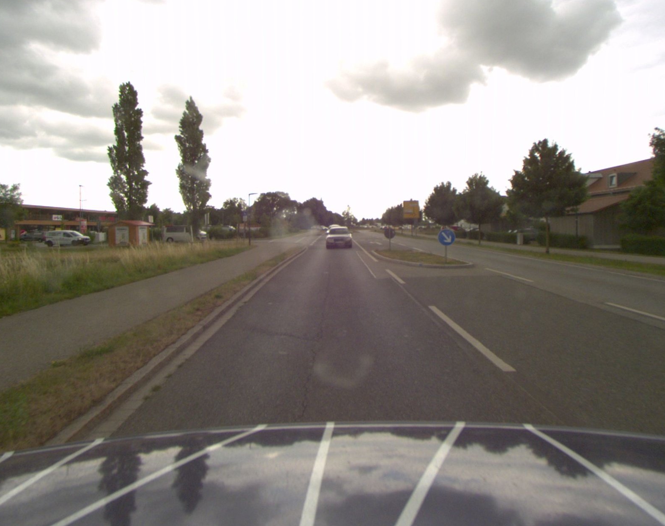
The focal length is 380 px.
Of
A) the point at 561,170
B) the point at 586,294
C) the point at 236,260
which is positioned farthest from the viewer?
the point at 561,170

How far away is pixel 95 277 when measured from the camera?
11.1 m

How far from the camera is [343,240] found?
25630mm

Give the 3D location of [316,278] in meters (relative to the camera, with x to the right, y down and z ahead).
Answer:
(-0.53, 0.45, 12.14)

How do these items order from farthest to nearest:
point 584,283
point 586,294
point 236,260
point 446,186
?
point 446,186, point 236,260, point 584,283, point 586,294

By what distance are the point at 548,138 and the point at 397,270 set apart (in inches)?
654

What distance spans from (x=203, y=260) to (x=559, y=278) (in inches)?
581

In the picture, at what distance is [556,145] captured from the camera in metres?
23.2

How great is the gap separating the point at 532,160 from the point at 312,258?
49.0 feet

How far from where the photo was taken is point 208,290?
1016 centimetres

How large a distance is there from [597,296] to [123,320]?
379 inches

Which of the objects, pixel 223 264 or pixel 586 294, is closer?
pixel 586 294

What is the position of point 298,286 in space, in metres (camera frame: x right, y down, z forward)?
(-0.96, 0.62, 10.67)

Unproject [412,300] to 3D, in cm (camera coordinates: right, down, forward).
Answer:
(167, 77, 824)

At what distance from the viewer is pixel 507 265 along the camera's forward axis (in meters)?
14.6

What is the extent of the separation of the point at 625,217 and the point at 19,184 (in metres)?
58.2

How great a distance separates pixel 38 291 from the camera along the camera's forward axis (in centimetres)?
887

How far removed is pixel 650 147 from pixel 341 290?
11642mm

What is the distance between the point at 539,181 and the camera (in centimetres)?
2367

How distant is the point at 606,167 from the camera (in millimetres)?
56840

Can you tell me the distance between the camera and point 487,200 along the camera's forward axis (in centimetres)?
3389

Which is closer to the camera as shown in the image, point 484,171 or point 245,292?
point 245,292

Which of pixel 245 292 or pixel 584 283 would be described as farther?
pixel 584 283
